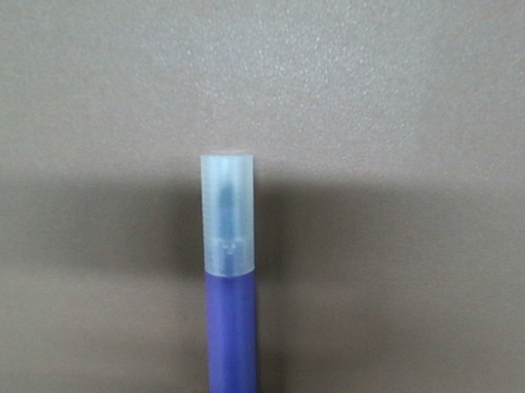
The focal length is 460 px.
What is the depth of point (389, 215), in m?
0.138
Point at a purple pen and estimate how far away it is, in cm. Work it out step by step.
Location: (225, 174)
Endpoints: (208, 344), (255, 343)
Size in pixels = √((255 - 208)² + (344 - 343)²) = 47 px
Physical size ≈ 1.4 cm
Depth = focal length · physical size / size in pixels = 460 · 1.4 / 47 = 13.7 cm
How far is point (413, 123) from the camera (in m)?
0.132
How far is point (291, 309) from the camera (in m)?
0.146
